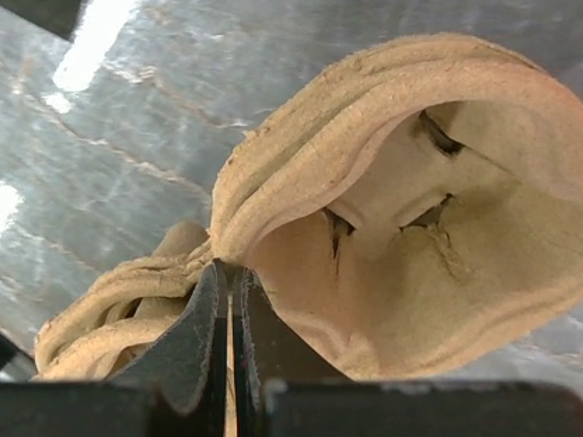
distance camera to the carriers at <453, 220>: 19 centimetres
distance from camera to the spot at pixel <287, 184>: 13 centimetres
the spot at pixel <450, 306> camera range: 18 centimetres
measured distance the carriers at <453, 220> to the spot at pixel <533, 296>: 3 centimetres
